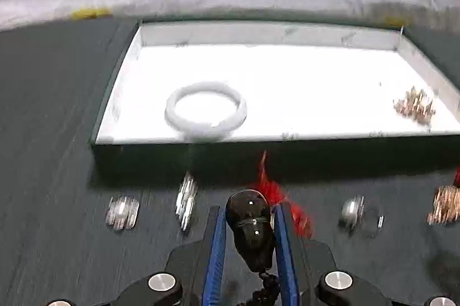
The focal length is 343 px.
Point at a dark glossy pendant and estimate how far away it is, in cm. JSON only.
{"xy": [250, 226], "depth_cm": 11.4}
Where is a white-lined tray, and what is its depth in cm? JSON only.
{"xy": [430, 69], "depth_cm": 34.5}
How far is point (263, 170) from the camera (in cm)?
21.5
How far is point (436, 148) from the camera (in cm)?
24.2
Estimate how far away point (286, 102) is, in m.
0.30
